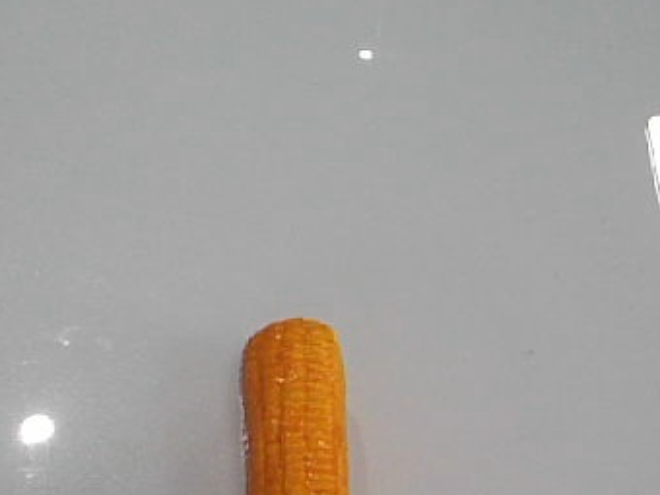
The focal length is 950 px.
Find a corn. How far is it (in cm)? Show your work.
Pixel: (292, 360)
Edge pixels: (246, 488), (345, 483)
Apparent span = sqrt((345 - 246)^2 + (488 - 483)^2) = 99 px
True span: about 3.8 cm
Distance from the camera = focal length * true span / apparent span = 950 * 3.8 / 99 = 36.5 cm
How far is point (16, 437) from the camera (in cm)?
40.6
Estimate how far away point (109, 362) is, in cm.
43.2
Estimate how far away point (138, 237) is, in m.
0.478
